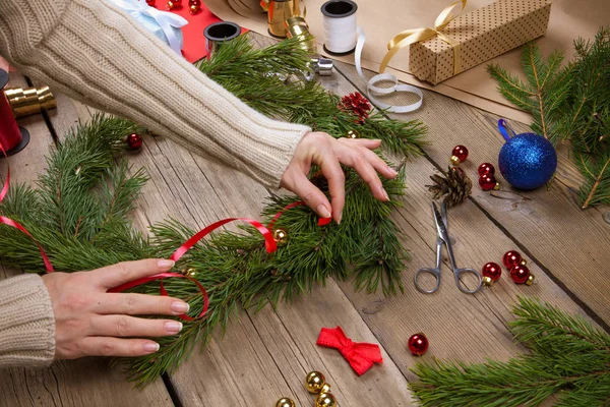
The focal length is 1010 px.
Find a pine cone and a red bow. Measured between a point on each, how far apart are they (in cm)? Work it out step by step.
Pine cone: at (451, 186), depth: about 114.1 cm
Red bow: at (351, 349), depth: about 100.9 cm
Difference in the image plane: about 20.4 cm
Depth difference = 114.1 - 100.9 = 13.2 cm
Total distance = sqrt(difference in the image plane^2 + depth difference^2) = sqrt(20.4^2 + 13.2^2) = 24.3 cm
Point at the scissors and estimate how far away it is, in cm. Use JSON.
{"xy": [439, 243], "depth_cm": 109.1}
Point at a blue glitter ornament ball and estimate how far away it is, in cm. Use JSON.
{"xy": [528, 161], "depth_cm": 112.2}
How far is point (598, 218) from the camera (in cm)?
112.3
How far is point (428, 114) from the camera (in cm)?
128.6
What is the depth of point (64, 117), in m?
1.31
